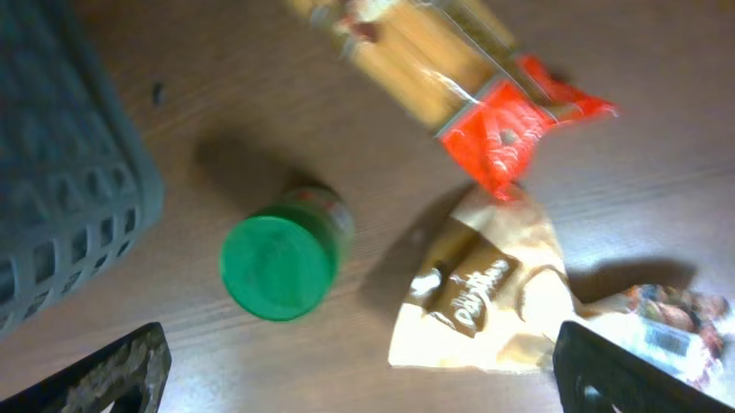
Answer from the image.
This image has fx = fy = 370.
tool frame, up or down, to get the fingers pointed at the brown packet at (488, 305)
down
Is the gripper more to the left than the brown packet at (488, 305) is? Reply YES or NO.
YES
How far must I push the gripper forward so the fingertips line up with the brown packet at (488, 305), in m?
approximately 0.129 meters
